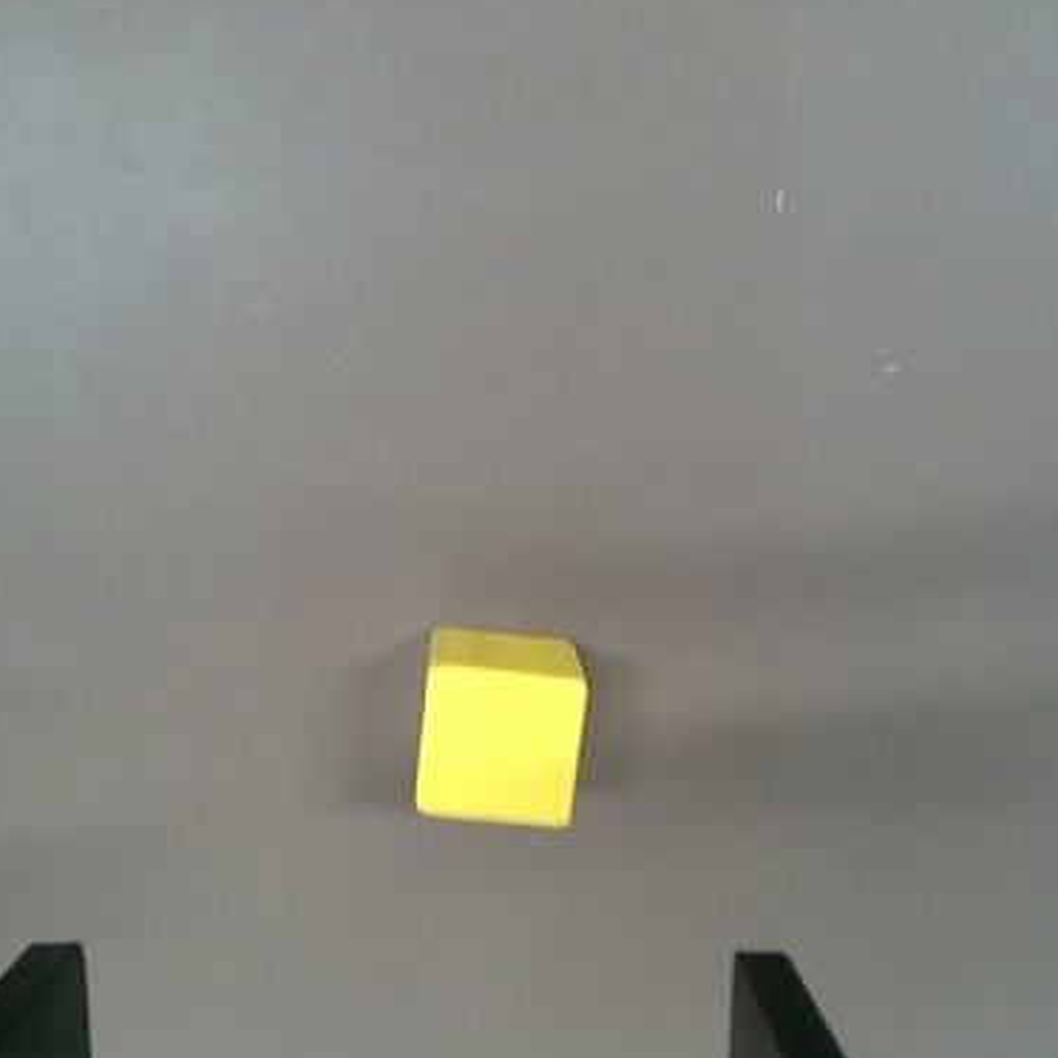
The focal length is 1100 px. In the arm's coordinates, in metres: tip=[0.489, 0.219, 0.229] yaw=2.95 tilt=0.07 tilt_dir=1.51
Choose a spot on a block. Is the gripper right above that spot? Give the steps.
Block: pixel (503, 727)
Spot straight below the gripper: (445, 667)
Error right in the image ≈ 0.018 m
Error up in the image ≈ -0.019 m
Image right, in the arm's axes = (cos(yaw), sin(yaw)) = (cos(2.95), sin(2.95)) = (-0.982, 0.190)
Image up, in the arm's axes = (-sin(yaw), cos(yaw)) = (-0.190, -0.982)
Move = error right * image right + error up * image up = 0.018 * (-0.982, 0.190) + (-0.019) * (-0.190, -0.982) = (-0.014, 0.022) m
Target = tip + move = (0.489, 0.219) + (-0.014, 0.022) = (0.475, 0.241) m
Length of the move = sqrt((-0.014)^2 + 0.022^2) = 0.026 m
Lined up (within 0.02 m)? 0.026 >= 0.02, so no
